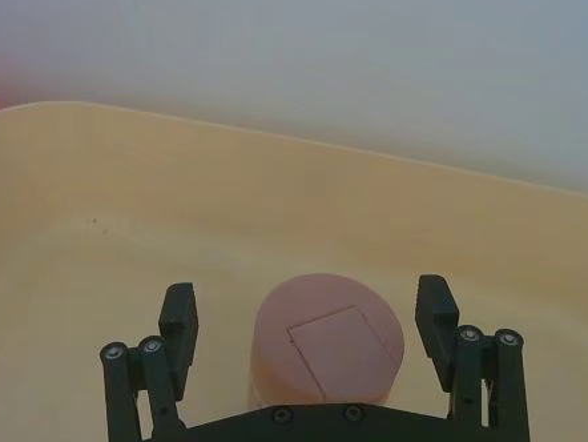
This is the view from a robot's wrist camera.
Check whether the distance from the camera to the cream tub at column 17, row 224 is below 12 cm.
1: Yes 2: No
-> 2: No
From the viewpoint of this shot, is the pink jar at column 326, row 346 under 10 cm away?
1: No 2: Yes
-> 1: No
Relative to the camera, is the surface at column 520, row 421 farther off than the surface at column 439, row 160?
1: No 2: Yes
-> 1: No
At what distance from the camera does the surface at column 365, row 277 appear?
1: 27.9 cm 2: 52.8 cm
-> 1: 27.9 cm
